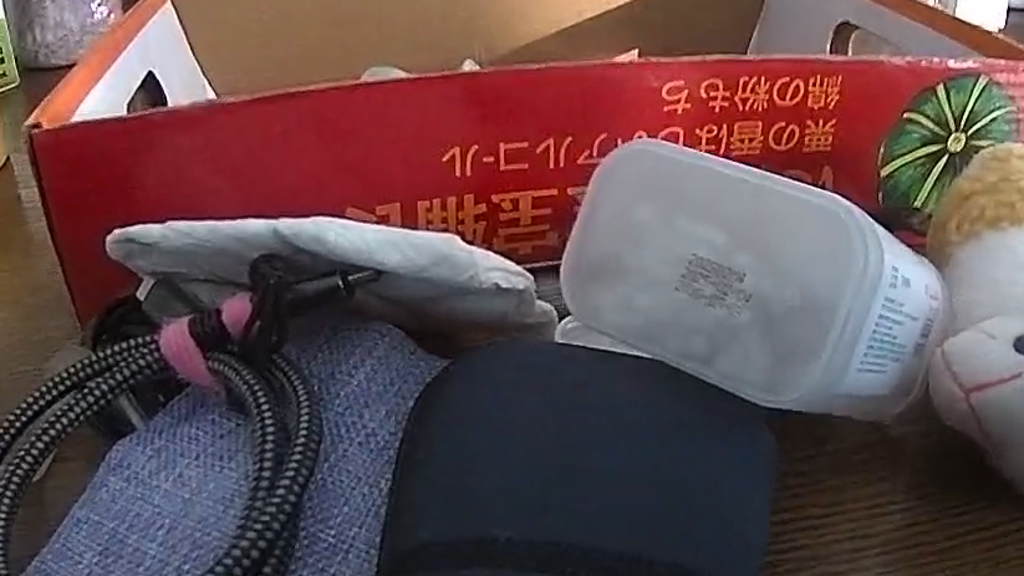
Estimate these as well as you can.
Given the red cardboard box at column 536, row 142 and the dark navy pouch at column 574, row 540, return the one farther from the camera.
The red cardboard box is more distant.

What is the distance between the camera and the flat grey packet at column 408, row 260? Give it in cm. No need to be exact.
Around 19 centimeters.

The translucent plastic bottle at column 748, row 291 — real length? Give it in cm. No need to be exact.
close to 8 centimeters

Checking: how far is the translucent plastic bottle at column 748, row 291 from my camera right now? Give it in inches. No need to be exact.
I'd estimate 7 inches.

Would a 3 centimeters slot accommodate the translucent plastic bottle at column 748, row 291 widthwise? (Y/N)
N.

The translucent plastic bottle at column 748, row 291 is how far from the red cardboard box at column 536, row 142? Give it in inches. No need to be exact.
Looks like 4 inches.

